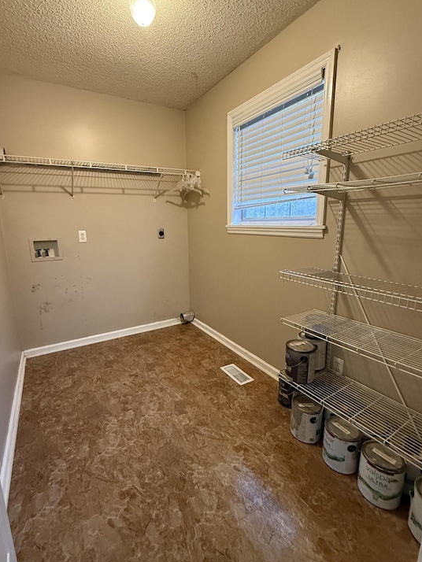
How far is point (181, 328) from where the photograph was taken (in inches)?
129

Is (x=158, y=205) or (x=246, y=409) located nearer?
(x=246, y=409)

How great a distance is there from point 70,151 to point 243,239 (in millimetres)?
1900

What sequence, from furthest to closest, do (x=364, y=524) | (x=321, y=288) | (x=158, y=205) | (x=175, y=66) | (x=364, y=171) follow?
(x=158, y=205), (x=175, y=66), (x=321, y=288), (x=364, y=171), (x=364, y=524)

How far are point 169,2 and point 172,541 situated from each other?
109 inches

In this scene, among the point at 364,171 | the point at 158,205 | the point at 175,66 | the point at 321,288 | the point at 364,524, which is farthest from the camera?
the point at 158,205

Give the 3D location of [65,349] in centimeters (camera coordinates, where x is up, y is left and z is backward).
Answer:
(-73, 155, -272)

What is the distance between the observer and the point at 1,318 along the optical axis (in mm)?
1765

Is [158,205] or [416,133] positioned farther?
[158,205]

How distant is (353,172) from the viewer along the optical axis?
152 cm

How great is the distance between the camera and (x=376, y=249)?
4.82 ft

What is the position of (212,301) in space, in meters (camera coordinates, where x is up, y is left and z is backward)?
(-0.23, -0.01, -3.02)

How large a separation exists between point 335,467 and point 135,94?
3.42 m

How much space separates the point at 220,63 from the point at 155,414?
9.17 feet

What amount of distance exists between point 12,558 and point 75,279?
2.19 metres

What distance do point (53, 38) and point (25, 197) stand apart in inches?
50.2

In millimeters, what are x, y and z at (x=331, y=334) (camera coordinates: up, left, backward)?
(-290, -649, -1457)

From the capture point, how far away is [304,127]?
179cm

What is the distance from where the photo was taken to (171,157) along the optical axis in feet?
9.95

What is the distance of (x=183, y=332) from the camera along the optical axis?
10.4 ft

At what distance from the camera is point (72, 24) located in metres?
1.63

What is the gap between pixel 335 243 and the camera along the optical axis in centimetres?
166

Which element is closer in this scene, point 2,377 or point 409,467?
point 409,467
